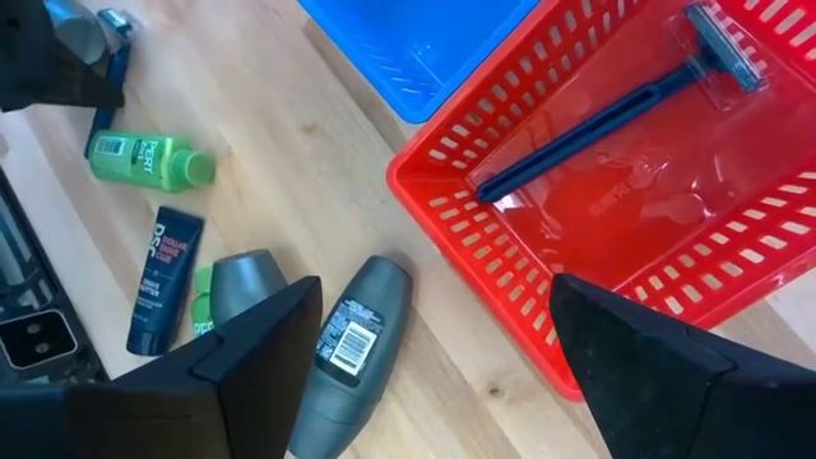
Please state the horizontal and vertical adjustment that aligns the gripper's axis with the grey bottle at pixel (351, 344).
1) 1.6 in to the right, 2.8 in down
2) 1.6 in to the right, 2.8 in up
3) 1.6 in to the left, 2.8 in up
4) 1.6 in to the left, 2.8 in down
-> 4) 1.6 in to the left, 2.8 in down
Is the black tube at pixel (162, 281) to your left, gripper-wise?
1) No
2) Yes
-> 2) Yes
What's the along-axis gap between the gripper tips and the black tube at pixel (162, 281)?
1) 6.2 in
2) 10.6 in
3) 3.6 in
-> 1) 6.2 in
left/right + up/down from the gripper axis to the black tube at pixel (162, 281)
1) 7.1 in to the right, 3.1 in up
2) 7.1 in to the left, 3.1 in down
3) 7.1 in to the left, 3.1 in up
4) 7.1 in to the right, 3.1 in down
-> 2) 7.1 in to the left, 3.1 in down
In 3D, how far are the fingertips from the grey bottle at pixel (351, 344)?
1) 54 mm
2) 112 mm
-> 2) 112 mm
